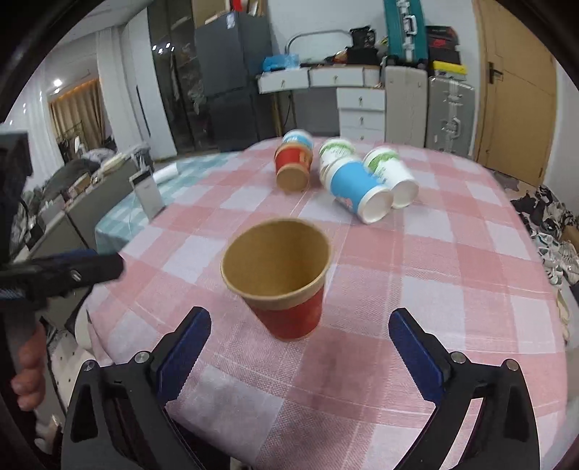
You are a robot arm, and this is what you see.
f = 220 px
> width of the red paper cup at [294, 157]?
Best guess: 5.8 centimeters.
